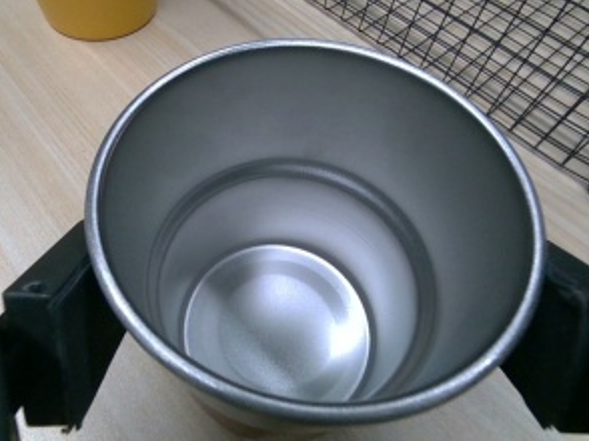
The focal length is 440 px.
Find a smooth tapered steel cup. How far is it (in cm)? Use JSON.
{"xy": [315, 235], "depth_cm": 13.3}
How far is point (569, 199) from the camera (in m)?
0.184
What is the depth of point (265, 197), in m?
0.125
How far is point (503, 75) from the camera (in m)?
0.227
